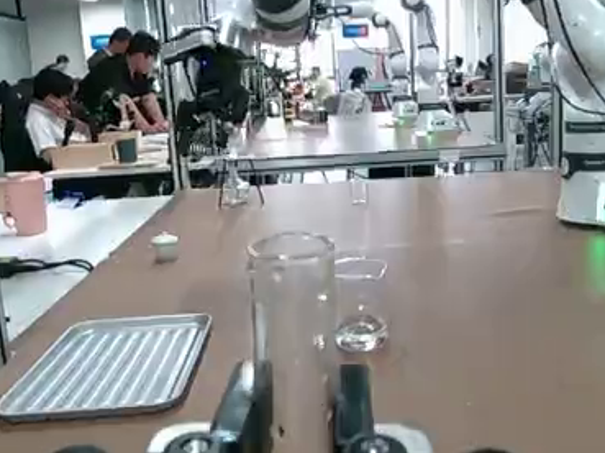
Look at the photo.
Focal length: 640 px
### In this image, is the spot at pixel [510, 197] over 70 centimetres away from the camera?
yes

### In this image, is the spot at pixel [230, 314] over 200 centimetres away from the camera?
no

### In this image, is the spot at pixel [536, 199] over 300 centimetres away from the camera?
no

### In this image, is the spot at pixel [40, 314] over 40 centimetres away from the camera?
yes

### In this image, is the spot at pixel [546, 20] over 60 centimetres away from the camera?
yes

